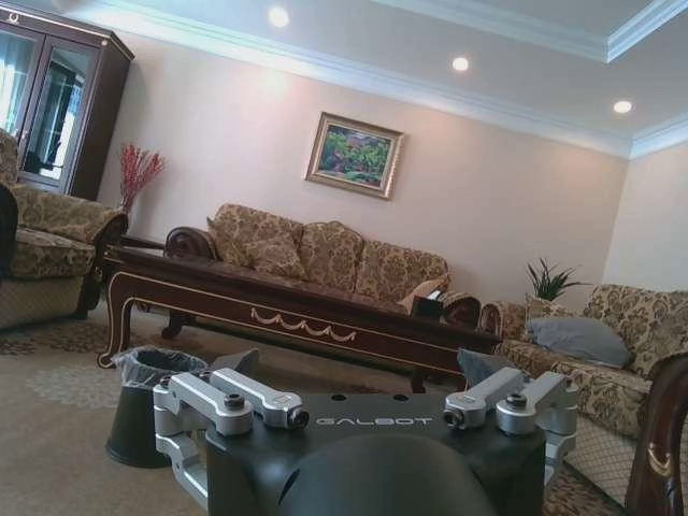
depth of the table at [291, 314]: 1.8 m
the trash bin at [145, 401] distance from lens: 1.1 m
point [352, 40] distance from lens: 3.5 m
the trash bin at [145, 401] / point [531, 270] distance: 3.5 m
point [204, 155] depth (from camera): 3.8 m
point [531, 270] vs point [452, 41] nearer camera: Point [452, 41]
point [491, 122] z distance from camera: 3.9 m
estimated depth of point [54, 147]: 3.4 m
